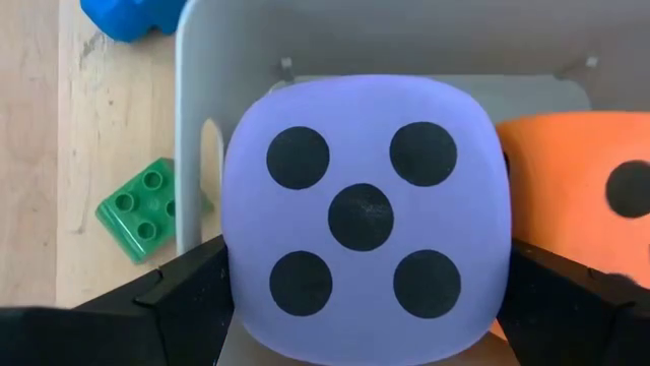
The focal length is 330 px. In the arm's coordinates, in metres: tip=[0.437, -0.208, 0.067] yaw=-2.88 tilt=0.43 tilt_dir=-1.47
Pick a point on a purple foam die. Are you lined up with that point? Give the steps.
Purple foam die: at (364, 216)
Where the gripper would land: (357, 241)
Offset right in the picture ≈ -0.004 m
Offset up in the picture ≈ 0.009 m
Picture right, in the arm's axes = (cos(yaw), sin(yaw)) = (cos(-2.88), sin(-2.88)) = (-0.966, -0.259)
Picture up, in the arm's axes = (-sin(yaw), cos(yaw)) = (0.259, -0.966)
Move = offset right × picture right + offset up × picture up = -0.004 × (-0.966, -0.259) + 0.009 × (0.259, -0.966) = (0.006, -0.008) m
Goal = tip + move = (0.437, -0.208) + (0.006, -0.008) = (0.443, -0.216) m
Length of the move = √(0.006² + (-0.008)²) = 0.010 m
Lined up (within 0.02 m)? 0.010 < 0.02, so yes
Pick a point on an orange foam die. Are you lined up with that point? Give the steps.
Orange foam die: at (584, 203)
Where the gripper would land: (357, 241)
Offset right in the picture ≈ 0.062 m
Offset up in the picture ≈ 0.012 m
Picture right, in the arm's axes = (cos(yaw), sin(yaw)) = (cos(-2.88), sin(-2.88)) = (-0.966, -0.259)
Picture up, in the arm's axes = (-sin(yaw), cos(yaw)) = (0.259, -0.966)
Move = offset right × picture right + offset up × picture up = 0.062 × (-0.966, -0.259) + 0.012 × (0.259, -0.966) = (-0.057, -0.028) m
Goal = tip + move = (0.437, -0.208) + (-0.057, -0.028) = (0.380, -0.236) m
Length of the move = √((-0.057)² + (-0.028)²) = 0.064 m
Lined up (within 0.02 m)? 0.064 ≥ 0.02, so no
